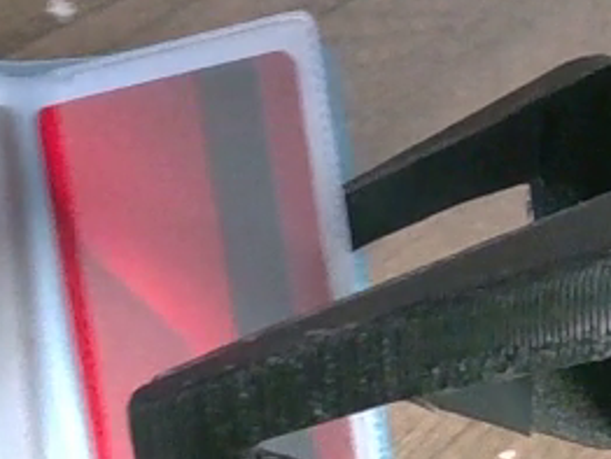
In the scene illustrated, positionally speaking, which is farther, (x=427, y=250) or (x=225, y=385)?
(x=427, y=250)

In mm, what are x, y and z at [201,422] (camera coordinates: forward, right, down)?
(104, -12, 22)

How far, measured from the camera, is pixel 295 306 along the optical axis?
15.0 cm

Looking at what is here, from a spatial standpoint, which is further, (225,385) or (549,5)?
(549,5)

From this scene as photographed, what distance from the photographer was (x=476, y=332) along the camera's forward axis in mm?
93

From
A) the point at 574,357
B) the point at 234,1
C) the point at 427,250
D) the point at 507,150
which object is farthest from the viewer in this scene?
the point at 427,250

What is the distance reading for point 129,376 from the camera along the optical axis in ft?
0.539

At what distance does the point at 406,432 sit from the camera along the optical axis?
23.5 cm

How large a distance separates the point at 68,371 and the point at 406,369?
0.094 m

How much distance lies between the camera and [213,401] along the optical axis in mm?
103

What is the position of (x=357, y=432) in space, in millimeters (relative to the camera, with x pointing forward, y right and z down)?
(134, 7, 29)

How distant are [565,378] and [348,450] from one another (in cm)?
5.0

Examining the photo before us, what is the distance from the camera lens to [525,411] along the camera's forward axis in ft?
0.546

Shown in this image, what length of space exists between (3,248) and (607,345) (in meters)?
0.108

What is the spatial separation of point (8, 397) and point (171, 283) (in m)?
0.036

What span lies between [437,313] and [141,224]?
3.09 inches

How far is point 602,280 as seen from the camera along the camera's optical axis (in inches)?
3.43

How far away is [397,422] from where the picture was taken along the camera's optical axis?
0.233m

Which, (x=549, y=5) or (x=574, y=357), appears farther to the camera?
(x=549, y=5)

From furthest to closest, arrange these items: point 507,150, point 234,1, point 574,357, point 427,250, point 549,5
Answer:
point 549,5 → point 427,250 → point 234,1 → point 507,150 → point 574,357

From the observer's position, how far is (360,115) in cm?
23.2

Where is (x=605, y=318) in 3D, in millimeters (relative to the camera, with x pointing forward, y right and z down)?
(88, 27, 8)
